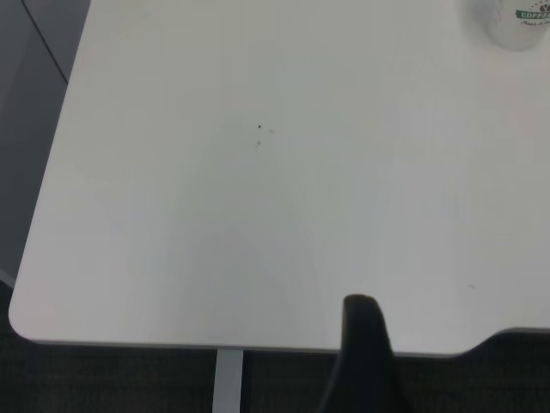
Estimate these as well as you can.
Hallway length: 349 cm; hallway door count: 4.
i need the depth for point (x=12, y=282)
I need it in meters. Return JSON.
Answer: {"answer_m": 0.949}
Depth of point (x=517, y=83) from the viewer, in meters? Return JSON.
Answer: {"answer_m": 0.583}
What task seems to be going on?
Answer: No clear task can be seen; the gripper is just held over a white table.
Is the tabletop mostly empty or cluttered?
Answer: Mostly empty
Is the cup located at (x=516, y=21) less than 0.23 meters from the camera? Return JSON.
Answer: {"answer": false}
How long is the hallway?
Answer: The hallway is 349 cm long.
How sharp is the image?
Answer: The image is a little soft, with little fine detail.
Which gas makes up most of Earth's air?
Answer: Nitrogen
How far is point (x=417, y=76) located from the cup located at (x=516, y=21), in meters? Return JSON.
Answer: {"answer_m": 0.116}
